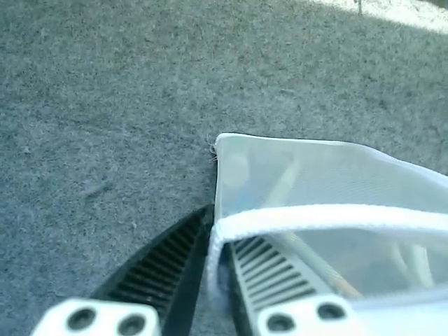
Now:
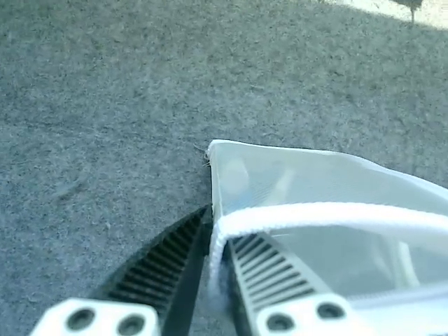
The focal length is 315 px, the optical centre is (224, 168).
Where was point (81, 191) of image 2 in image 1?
[108, 189]
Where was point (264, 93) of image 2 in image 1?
[294, 97]
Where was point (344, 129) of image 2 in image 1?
[376, 137]
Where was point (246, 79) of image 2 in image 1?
[276, 82]
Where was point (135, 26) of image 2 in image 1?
[166, 25]
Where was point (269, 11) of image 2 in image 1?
[303, 12]
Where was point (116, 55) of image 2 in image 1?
[146, 54]
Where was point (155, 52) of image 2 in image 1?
[185, 52]
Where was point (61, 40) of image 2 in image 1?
[93, 37]
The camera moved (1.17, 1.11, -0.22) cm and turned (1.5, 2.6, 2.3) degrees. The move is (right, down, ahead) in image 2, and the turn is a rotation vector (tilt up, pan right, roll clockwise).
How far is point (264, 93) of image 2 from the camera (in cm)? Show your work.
In image 1: (294, 97)
Lens distortion: small
Corrected for the turn = (294, 97) rotated by (-1.5, -2.6, -2.3) degrees = (276, 104)
Shift in x = 276 - 264 = 12 px
Pixels from centre = 276 - 224 = 52 px
Depth = (focal length * move right - pixels from centre * move ahead) / shift = (315 * 1.17 - 52 * (-0.22)) / 12 = (368.55 - (-11.44)) / 12 = 379.99 / 12 = 31.7 cm
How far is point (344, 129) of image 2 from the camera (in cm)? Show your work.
In image 1: (376, 137)
Lens distortion: small
Corrected for the turn = (376, 137) rotated by (-1.5, -2.6, -2.3) degrees = (357, 140)
Shift in x = 357 - 344 = 13 px
Pixels from centre = 357 - 224 = 133 px
Depth = (focal length * move right - pixels from centre * move ahead) / shift = (315 * 1.17 - 133 * (-0.22)) / 13 = (368.55 - (-29.26)) / 13 = 397.81 / 13 = 30.6 cm
